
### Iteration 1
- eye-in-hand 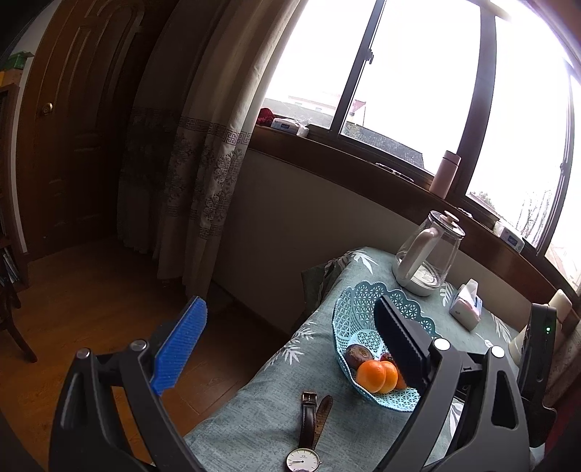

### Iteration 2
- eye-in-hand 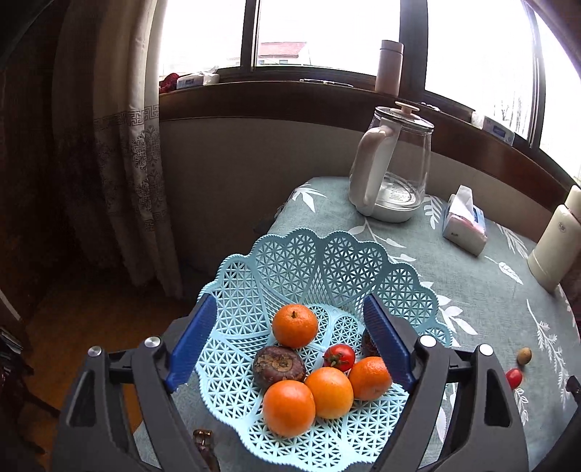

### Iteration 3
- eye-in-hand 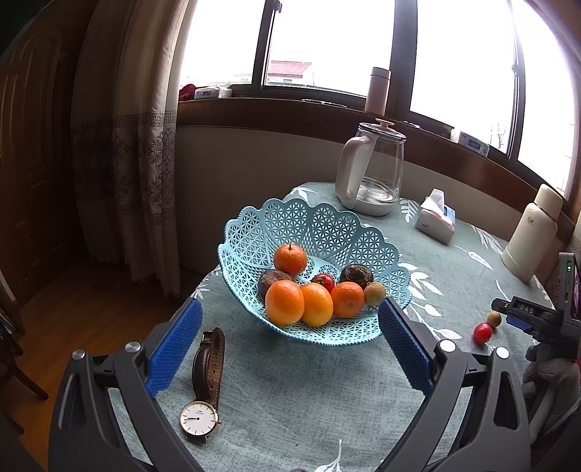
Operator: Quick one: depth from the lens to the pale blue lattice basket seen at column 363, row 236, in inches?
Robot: 12.0
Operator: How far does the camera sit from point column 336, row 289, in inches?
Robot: 8.9
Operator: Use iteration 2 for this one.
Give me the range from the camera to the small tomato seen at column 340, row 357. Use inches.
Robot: 6.2
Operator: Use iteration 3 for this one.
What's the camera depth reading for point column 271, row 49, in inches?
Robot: 26.2
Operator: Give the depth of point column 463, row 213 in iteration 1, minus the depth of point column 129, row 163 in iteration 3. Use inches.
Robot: -7.1
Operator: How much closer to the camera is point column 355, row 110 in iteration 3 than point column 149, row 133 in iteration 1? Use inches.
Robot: 14.0
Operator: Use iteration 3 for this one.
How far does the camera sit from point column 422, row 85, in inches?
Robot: 22.5
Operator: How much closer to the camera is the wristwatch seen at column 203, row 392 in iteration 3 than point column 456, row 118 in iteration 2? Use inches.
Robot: 10.3
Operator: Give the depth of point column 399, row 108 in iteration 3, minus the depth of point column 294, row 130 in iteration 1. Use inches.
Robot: -6.0
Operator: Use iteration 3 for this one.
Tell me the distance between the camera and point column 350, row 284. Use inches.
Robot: 9.0
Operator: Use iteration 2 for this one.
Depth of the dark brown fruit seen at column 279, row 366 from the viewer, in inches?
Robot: 5.9
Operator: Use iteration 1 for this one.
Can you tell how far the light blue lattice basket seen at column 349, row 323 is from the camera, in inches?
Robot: 12.1
